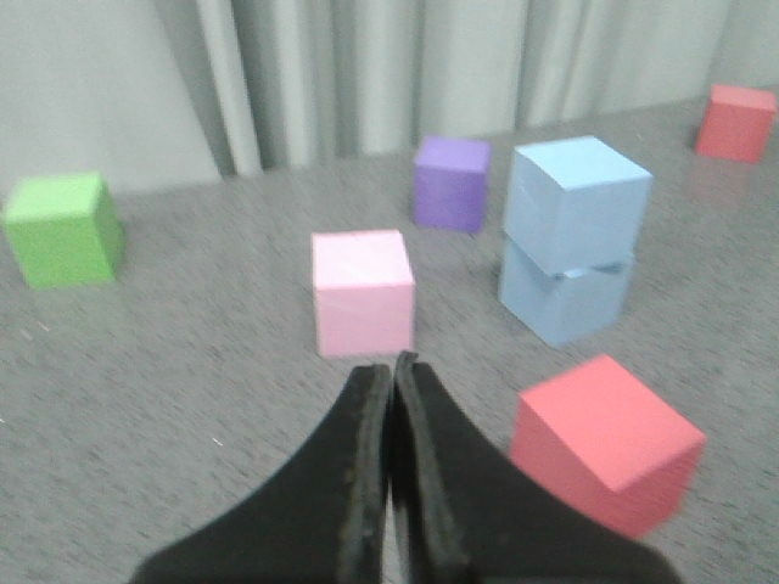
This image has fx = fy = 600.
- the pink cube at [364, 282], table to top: 60 mm
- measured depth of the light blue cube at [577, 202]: 347 mm
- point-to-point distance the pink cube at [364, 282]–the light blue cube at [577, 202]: 136 mm
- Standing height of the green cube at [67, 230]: 62 mm
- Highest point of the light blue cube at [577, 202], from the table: 124 mm
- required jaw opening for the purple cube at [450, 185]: 62 mm
